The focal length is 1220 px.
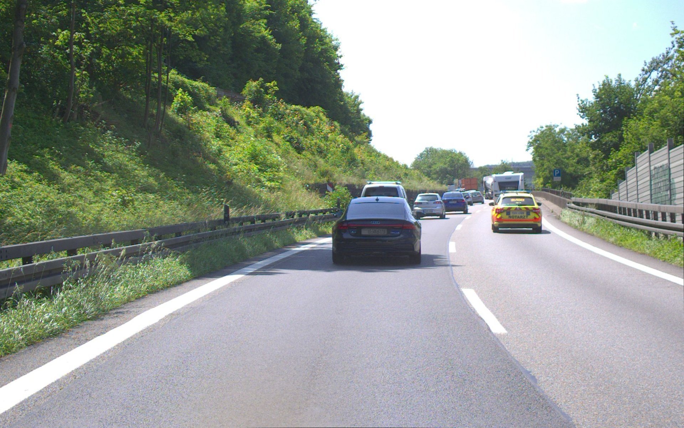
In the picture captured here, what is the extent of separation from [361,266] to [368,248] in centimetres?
69

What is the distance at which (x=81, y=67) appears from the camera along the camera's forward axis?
146ft

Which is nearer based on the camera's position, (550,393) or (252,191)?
(550,393)

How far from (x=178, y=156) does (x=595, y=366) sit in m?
36.8

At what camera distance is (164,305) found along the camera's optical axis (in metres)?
16.3

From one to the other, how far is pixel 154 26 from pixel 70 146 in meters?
6.80

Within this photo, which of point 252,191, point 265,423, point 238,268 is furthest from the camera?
point 252,191

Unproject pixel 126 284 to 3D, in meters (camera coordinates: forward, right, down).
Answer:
(17.07, -2.98, 1.04)

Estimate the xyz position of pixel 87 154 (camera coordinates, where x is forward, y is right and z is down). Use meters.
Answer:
(40.16, -8.31, -1.80)

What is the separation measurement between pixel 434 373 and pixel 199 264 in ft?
38.7

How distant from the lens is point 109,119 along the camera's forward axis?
44.8 meters

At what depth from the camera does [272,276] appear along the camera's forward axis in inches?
867

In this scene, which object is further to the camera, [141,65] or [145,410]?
[141,65]

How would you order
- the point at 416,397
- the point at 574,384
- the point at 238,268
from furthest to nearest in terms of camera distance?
1. the point at 238,268
2. the point at 574,384
3. the point at 416,397

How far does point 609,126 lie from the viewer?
248 feet

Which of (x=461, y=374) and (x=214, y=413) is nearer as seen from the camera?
(x=214, y=413)

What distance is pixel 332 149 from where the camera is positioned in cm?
7095

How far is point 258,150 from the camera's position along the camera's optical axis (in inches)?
2062

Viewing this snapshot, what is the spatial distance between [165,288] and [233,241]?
7841mm

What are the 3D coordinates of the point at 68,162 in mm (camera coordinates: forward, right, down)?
(38209, -8495, -1455)

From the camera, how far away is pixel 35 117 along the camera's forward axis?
40.2 meters

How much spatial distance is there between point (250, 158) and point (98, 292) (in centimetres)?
3671

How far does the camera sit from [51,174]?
118ft
